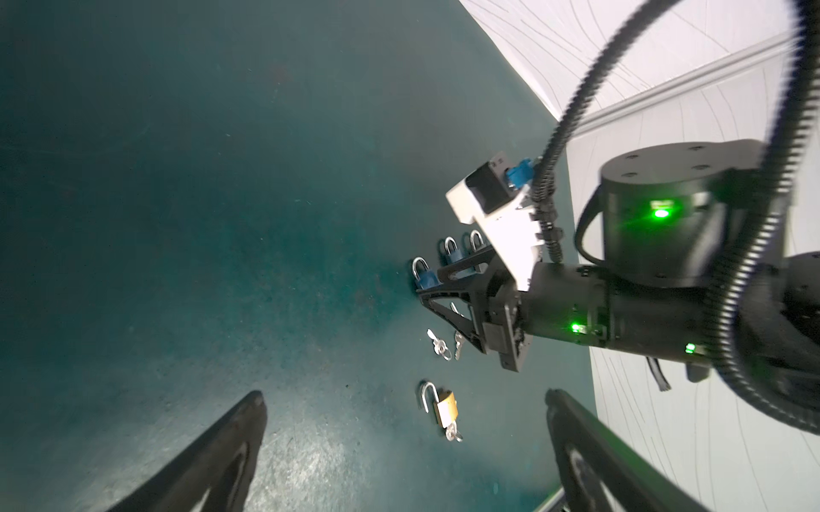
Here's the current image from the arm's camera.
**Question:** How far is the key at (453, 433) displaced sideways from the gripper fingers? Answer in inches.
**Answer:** 2.1 inches right.

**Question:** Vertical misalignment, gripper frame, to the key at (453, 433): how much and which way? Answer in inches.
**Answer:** 8.6 inches down.

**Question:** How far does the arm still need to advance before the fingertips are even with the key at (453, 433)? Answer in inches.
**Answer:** Around 5.1 inches.

